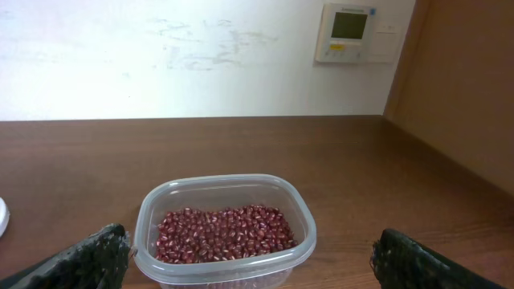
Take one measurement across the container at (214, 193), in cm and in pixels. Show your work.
Actual size ≈ 16.1 cm
Edges: (135, 231), (316, 231)
Size in the image = 316 − 135 = 181 px
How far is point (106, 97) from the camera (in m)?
0.55
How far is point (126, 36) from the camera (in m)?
0.51
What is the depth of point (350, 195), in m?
0.41
